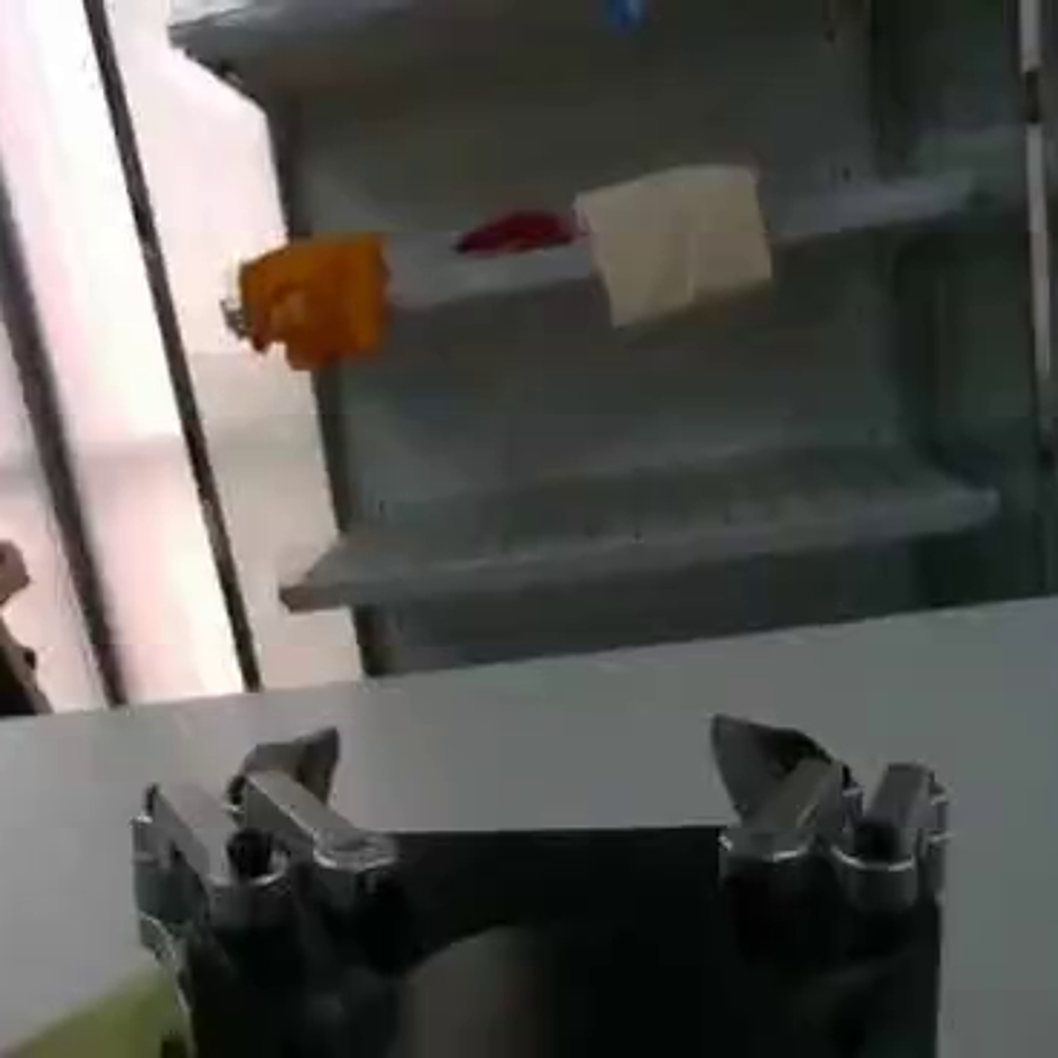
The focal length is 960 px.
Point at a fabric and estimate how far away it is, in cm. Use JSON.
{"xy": [679, 240], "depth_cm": 108.0}
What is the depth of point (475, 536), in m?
1.329
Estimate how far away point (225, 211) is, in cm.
173.4
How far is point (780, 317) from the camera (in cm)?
143.1
